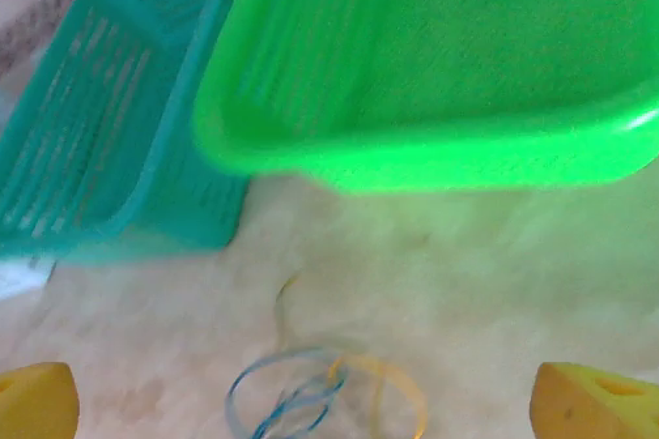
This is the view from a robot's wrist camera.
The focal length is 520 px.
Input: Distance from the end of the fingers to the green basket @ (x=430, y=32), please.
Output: approximately 313 mm
